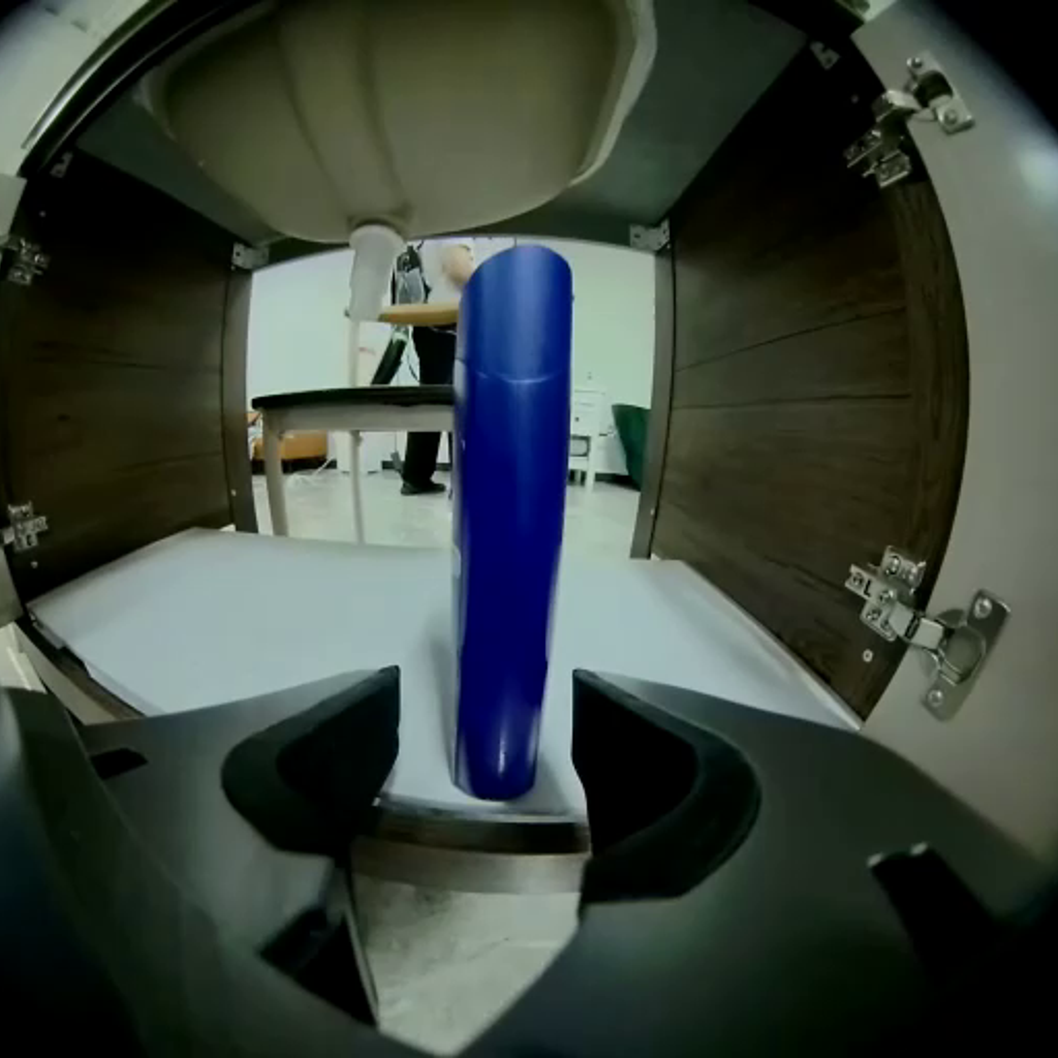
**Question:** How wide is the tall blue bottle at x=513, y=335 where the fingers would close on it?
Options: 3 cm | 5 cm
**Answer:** 3 cm

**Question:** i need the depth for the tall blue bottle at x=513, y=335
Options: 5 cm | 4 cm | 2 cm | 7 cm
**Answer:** 7 cm

